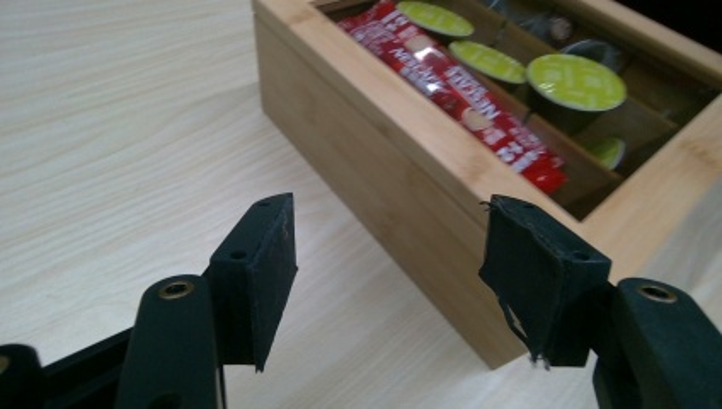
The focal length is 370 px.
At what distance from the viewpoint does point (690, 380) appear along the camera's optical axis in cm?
4.8

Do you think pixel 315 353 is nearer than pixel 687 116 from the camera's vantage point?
Yes

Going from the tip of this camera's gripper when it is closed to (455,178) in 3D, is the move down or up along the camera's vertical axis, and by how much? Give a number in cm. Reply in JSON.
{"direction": "up", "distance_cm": 1.8}

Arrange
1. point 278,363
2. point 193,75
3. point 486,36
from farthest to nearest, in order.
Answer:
point 193,75, point 486,36, point 278,363

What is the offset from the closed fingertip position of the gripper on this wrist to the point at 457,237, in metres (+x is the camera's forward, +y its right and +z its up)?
(0.048, 0.032, -0.007)

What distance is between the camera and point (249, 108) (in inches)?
10.96

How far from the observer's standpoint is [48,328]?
17.3 centimetres

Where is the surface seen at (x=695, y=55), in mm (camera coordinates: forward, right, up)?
(231, 210, 94)

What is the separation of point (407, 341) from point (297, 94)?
15.3 centimetres

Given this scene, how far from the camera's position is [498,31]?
259 mm

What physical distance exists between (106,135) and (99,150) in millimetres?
14

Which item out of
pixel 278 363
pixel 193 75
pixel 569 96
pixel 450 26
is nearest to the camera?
pixel 278 363

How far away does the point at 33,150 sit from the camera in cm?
23.1

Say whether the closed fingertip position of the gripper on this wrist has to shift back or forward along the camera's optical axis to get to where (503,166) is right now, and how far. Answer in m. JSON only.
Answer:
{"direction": "forward", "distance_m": 0.037}

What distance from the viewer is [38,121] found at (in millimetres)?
246

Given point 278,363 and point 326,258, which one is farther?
point 326,258

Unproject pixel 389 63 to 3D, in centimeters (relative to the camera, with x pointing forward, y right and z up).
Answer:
(20.0, 1.5, 7.6)

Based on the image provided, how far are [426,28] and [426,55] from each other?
2.6cm

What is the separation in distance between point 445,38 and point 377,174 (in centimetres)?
10.6

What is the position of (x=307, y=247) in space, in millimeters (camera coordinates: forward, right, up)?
(215, -31, -25)

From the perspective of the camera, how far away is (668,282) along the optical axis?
0.23m

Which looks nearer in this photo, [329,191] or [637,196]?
[637,196]

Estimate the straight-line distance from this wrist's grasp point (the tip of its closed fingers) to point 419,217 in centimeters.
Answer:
6.6

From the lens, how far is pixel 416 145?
6.14 inches

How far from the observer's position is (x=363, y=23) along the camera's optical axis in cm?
22.5

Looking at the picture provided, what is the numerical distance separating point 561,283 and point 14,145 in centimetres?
30.8

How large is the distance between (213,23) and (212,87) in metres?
0.10
